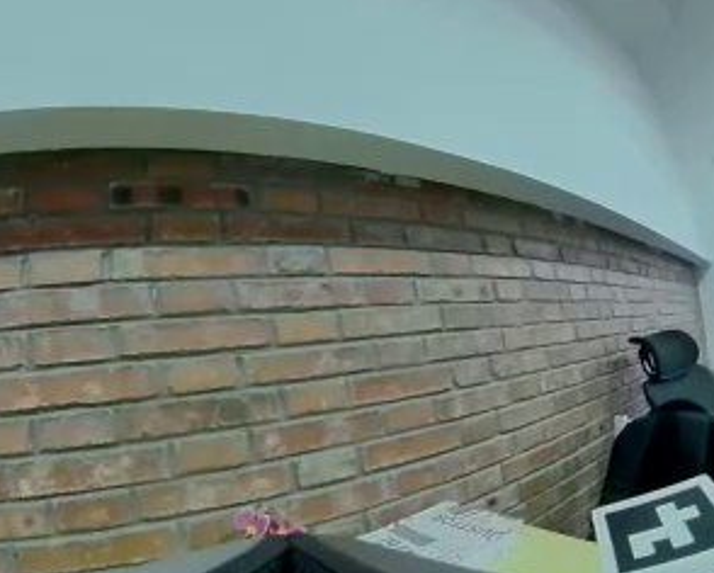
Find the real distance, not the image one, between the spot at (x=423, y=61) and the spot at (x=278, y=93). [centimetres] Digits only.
38.0

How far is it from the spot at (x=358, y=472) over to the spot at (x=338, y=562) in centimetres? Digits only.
54.5

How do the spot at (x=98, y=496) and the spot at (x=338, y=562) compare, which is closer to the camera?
spot at (x=338, y=562)

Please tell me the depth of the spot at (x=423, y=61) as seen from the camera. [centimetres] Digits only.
74.5

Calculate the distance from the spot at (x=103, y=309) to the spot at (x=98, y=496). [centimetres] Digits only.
26.6

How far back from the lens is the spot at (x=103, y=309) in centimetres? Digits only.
43.4

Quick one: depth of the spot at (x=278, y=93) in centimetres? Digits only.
52.5

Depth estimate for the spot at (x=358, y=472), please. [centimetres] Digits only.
56.8

